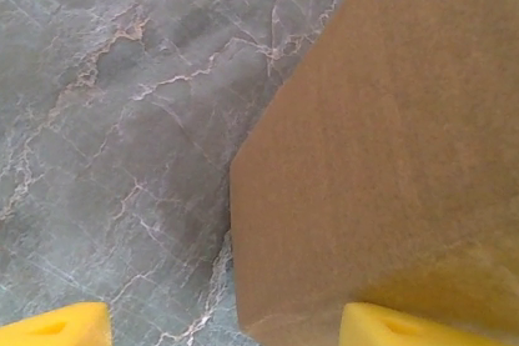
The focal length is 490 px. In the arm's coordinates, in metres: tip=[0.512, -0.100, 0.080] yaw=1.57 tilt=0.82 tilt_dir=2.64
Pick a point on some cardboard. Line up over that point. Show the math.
Cardboard: pixel (431, 173)
Spot straight below the gripper: (133, 303)
Error right in the picture ≈ 0.013 m
Error up in the picture ≈ 0.024 m
Picture right, in the arm's axes = (cos(yaw), sin(yaw)) = (cos(1.57), sin(1.57)) = (0.001, 1.000)
Picture up, in the arm's axes = (-sin(yaw), cos(yaw)) = (-1.000, 0.001)
Move = error right × picture right + error up × picture up = 0.013 × (0.001, 1.000) + 0.024 × (-1.000, 0.001) = (-0.024, 0.013) m
Target = tip + move = (0.512, -0.100) + (-0.024, 0.013) = (0.488, -0.087) m
Distance to move = √((-0.024)² + 0.013²) = 0.027 m
Lined up before the move (within 0.02 m)? 0.027 ≥ 0.02, so no
